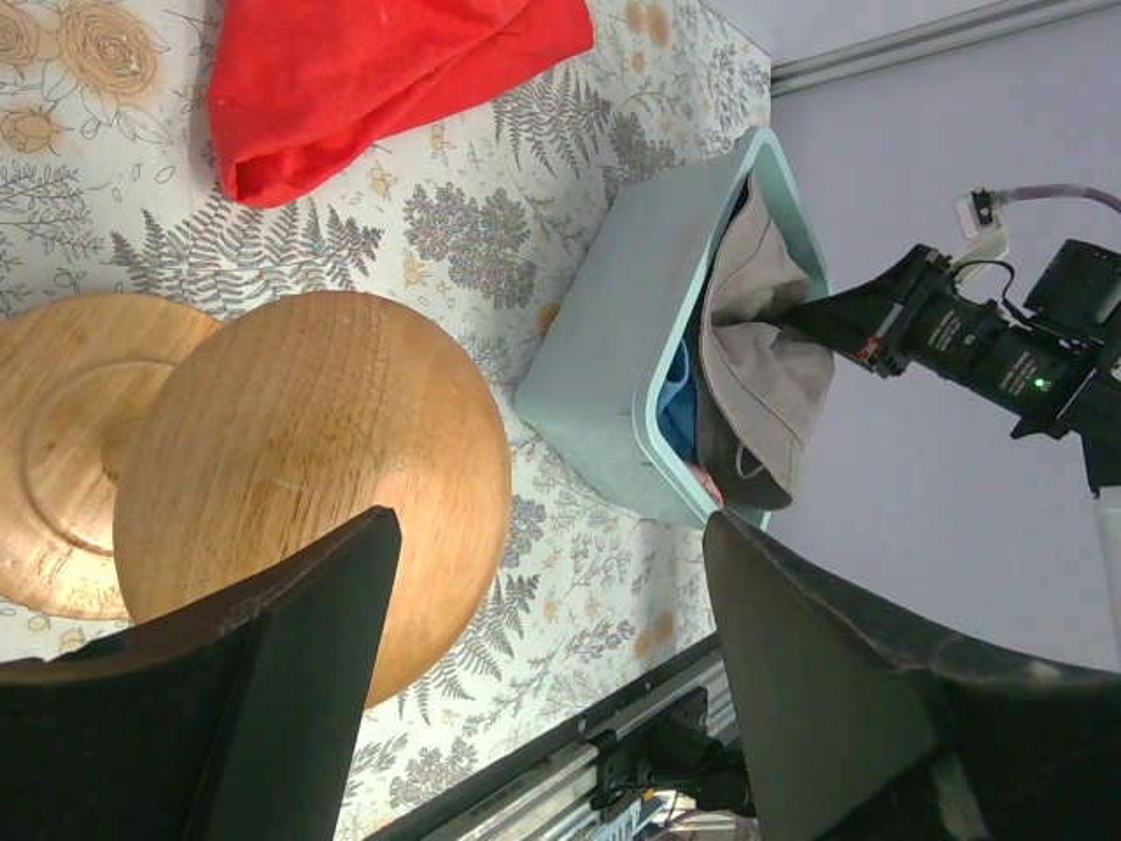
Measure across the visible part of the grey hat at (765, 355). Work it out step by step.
Actual span ~ 22.2 cm
Edge pixels: (760, 508), (771, 220)
Span in the image = sqrt((771 - 760)**2 + (508 - 220)**2) = 288 px
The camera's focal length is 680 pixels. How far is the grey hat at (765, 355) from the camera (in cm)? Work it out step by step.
Distance = focal length * actual span / span in the image = 680 * 22.2 / 288 = 52.4 cm
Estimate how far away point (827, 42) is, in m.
0.82
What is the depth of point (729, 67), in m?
0.77
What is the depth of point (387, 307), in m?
0.20
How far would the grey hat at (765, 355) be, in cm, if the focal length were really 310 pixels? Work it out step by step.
Distance = focal length * actual span / span in the image = 310 * 22.2 / 288 = 23.9 cm
